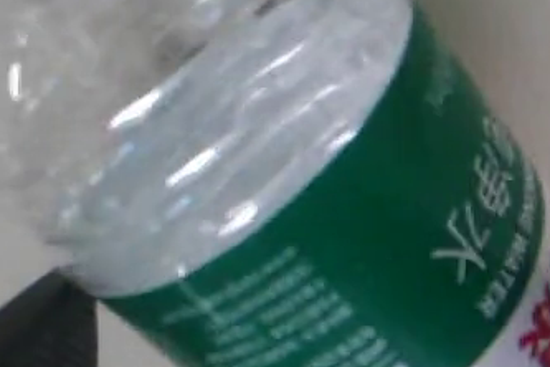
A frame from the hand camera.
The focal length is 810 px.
delta to the bottle (gripper frame) - 0.016 metres to the left / 0.041 metres up / 0.016 metres back.
